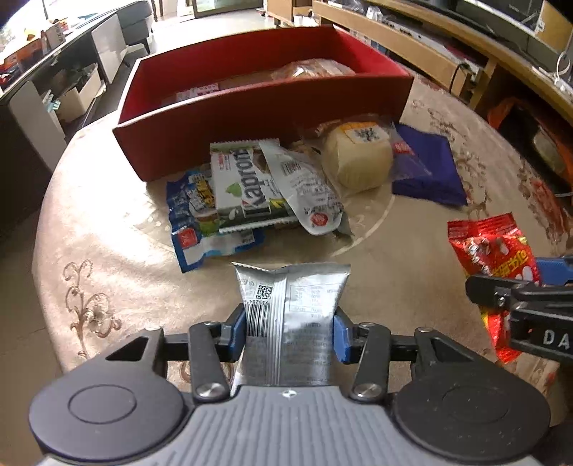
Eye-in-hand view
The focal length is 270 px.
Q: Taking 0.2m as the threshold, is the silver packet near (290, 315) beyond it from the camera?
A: No.
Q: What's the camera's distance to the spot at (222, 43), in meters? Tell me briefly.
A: Measured from the camera, the spot at (222, 43) is 0.267m away.
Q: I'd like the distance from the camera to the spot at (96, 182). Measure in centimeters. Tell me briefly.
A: The camera is separated from the spot at (96, 182) by 22.8cm.
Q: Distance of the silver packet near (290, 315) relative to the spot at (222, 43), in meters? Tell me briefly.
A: The estimated distance from the silver packet near (290, 315) to the spot at (222, 43) is 0.343m.
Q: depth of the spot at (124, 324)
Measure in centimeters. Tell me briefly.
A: The distance from the camera to the spot at (124, 324) is 16.3cm.
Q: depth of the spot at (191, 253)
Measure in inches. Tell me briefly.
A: Relative to the camera, the spot at (191, 253) sits at a depth of 7.2in.
